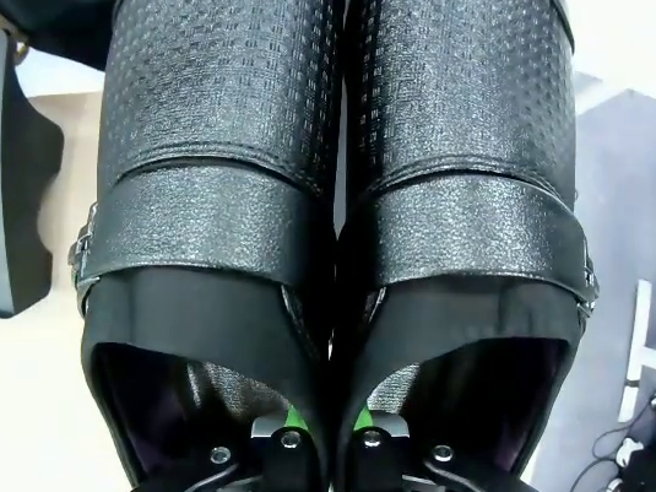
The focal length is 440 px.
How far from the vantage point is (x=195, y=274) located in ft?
0.301

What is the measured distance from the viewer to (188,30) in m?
0.103

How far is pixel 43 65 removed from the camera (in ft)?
1.268

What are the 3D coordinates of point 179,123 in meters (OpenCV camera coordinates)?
(-0.036, -0.030, 0.102)

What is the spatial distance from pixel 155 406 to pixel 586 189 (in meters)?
1.477

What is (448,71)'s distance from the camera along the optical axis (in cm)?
10.4

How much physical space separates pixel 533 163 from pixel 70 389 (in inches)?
17.12

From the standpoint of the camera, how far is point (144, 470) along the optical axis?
111 mm

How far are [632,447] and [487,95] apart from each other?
5.587 feet

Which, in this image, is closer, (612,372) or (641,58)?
(641,58)

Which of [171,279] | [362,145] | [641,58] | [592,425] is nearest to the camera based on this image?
[171,279]

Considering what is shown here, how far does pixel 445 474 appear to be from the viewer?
0.087 meters

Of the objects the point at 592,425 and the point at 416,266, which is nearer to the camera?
the point at 416,266

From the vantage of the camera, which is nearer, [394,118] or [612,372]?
[394,118]

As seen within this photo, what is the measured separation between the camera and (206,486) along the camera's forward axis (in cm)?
8.5

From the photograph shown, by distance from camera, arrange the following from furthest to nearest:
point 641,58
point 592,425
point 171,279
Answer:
1. point 592,425
2. point 641,58
3. point 171,279

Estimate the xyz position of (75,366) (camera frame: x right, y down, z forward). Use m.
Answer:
(-0.244, 0.114, 0.370)

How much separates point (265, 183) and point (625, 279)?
5.119 ft

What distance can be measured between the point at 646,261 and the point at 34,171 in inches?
65.88

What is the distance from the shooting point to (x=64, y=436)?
365 millimetres

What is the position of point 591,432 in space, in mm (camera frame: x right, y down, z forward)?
(926, 632, 1257)

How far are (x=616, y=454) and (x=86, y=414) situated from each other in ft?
5.516

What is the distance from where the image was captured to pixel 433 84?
0.104 m
